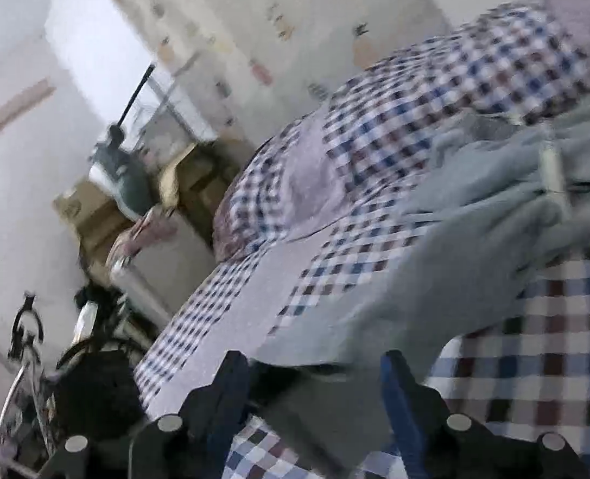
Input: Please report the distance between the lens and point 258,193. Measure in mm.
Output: Around 1036 mm.
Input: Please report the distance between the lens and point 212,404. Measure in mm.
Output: Around 81 mm.
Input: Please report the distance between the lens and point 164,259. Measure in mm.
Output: Around 1427 mm.
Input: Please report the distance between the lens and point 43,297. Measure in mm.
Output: Around 1648 mm.
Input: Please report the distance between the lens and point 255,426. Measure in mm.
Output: Around 418 mm.
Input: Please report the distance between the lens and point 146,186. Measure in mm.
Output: Around 1625 mm.
